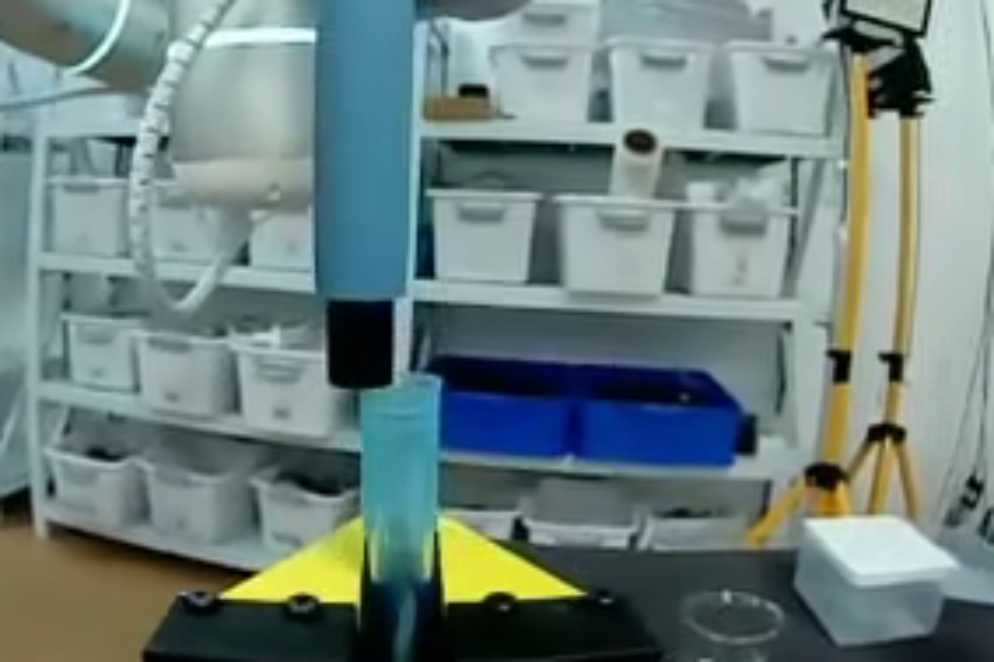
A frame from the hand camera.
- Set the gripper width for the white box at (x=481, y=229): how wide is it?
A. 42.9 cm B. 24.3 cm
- B.
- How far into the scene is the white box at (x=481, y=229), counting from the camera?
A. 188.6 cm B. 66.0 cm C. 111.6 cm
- A.
